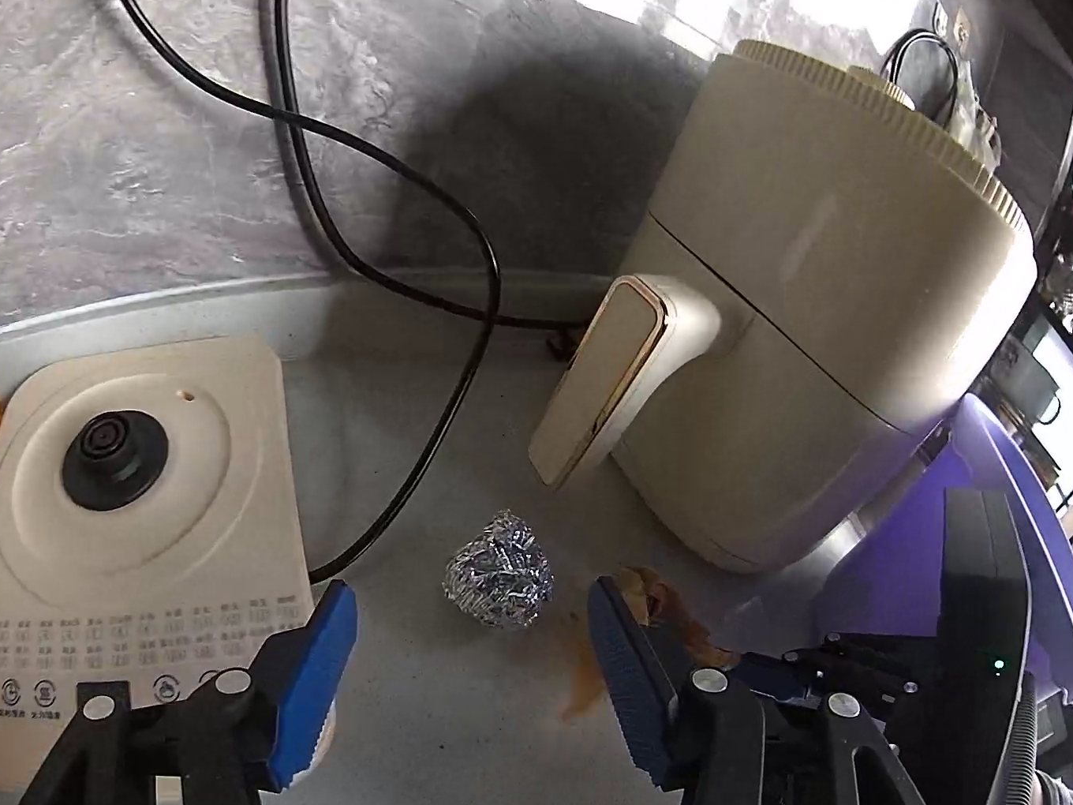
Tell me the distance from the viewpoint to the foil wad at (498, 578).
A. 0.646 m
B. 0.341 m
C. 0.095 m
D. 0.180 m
D. 0.180 m
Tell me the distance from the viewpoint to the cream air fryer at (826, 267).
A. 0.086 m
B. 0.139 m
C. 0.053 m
B. 0.139 m
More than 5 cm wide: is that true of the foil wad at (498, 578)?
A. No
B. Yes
A. No
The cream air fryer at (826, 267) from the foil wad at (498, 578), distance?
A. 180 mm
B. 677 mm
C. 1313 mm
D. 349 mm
A. 180 mm
